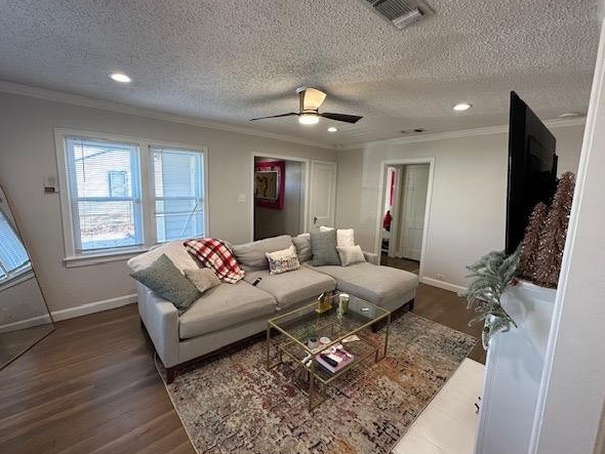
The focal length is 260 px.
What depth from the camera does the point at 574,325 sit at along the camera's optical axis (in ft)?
2.43

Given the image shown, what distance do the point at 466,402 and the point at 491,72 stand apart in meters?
2.40

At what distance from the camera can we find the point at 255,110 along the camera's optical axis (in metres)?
2.94

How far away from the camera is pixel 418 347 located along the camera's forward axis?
2.56 m

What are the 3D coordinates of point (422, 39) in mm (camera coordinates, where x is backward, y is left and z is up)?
(-1464, -677, 1065)

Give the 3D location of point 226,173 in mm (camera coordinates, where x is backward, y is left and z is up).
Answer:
(-3831, 1163, 810)

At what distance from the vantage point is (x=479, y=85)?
6.93 ft

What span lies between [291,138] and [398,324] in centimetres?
335

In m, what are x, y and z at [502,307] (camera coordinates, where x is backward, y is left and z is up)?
(-0.98, -0.73, -0.30)

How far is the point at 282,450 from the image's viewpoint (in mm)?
1525

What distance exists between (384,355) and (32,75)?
3882 mm

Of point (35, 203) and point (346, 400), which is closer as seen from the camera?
point (346, 400)

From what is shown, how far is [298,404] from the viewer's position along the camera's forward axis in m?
1.84

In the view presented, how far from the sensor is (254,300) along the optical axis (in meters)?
2.38

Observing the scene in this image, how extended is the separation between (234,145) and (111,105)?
5.07 ft

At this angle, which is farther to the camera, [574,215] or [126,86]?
[126,86]

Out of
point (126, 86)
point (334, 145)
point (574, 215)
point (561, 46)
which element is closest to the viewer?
point (574, 215)

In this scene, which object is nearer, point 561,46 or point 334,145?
point 561,46

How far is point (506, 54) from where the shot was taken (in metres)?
1.62

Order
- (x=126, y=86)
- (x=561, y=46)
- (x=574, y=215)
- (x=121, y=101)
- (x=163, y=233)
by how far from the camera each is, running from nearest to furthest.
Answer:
(x=574, y=215) → (x=561, y=46) → (x=126, y=86) → (x=121, y=101) → (x=163, y=233)

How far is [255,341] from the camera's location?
2517 mm

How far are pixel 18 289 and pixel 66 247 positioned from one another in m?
0.52

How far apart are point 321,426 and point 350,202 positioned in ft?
13.7
